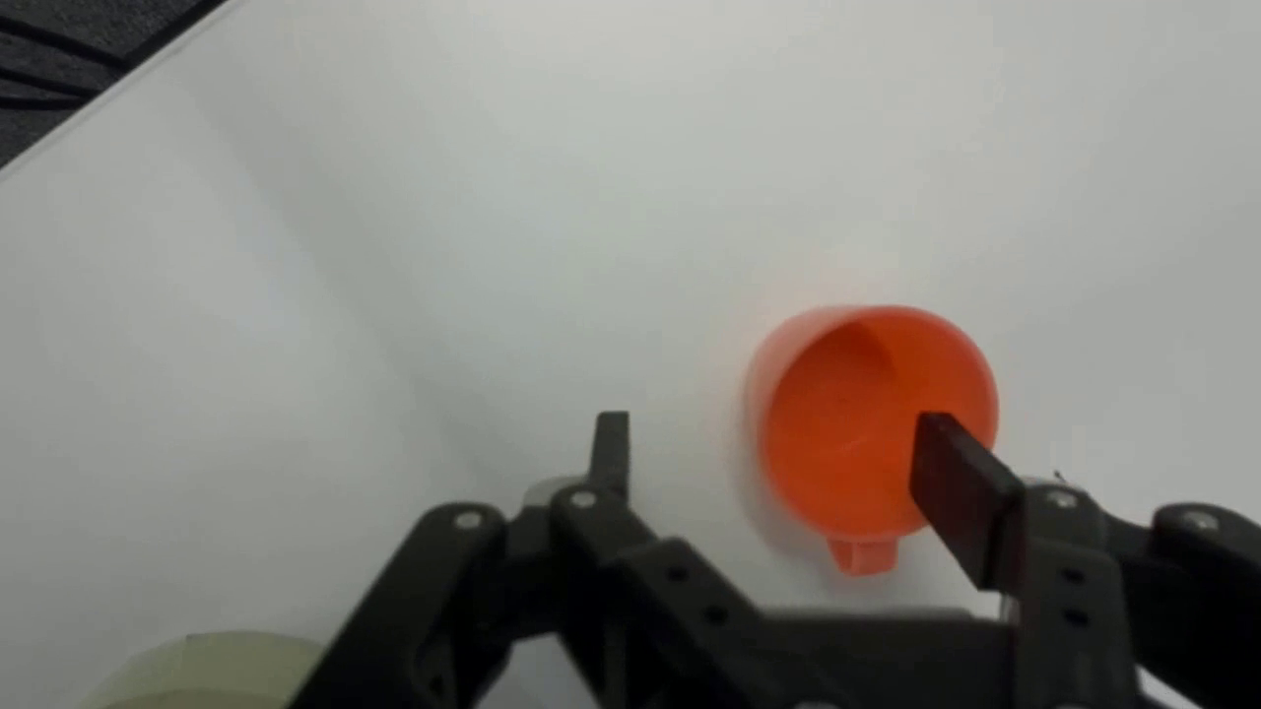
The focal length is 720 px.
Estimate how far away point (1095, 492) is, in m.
0.233
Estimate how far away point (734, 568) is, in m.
0.228
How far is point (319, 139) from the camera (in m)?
0.184
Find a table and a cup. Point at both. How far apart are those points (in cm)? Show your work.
Table: at (612, 159), depth: about 19.2 cm
Cup: at (852, 433), depth: about 21.4 cm
Gap across the image: about 10.3 cm
Depth gap = 21.4 - 19.2 = 2.2 cm
Straight-line distance = sqrt(gap across the image^2 + depth gap^2) = sqrt(10.3^2 + 2.2^2) = 10.5 cm
